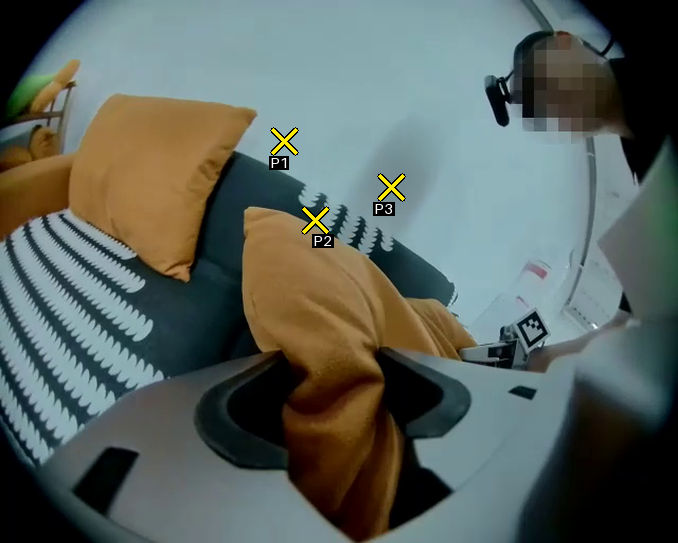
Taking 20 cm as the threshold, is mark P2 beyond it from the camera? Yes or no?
Yes.
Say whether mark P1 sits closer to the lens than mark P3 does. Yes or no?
Yes.
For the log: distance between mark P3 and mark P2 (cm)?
~25.7 cm.
